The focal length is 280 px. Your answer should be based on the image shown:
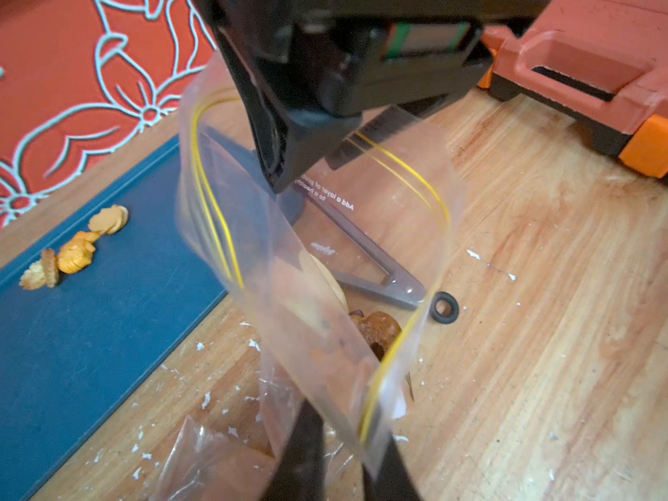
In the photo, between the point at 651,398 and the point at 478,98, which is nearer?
the point at 651,398

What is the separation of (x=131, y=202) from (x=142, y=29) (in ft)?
0.908

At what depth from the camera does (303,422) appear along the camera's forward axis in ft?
0.258

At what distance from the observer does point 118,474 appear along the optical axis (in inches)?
8.74

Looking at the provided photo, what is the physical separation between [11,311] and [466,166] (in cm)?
52.3

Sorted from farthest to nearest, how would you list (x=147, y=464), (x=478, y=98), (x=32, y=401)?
(x=478, y=98)
(x=32, y=401)
(x=147, y=464)

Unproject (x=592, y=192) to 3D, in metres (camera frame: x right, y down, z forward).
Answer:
(0.231, -0.049, 0.241)

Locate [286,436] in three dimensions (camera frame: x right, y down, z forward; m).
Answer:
(-0.034, 0.124, 0.207)

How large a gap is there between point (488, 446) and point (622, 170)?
0.846ft

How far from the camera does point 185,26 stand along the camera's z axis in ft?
1.572

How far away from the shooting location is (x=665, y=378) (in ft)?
0.559

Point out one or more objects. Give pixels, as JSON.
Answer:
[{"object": "clear resealable bag", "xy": [320, 242]}, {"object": "crumpled clear bag", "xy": [207, 459]}]

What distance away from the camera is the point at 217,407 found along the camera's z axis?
22.8 centimetres

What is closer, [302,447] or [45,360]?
[302,447]

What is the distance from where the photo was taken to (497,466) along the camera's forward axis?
0.561 feet

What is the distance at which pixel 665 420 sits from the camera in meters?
0.162

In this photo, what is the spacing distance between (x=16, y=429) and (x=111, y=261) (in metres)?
0.154

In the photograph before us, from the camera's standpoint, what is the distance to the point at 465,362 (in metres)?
0.202
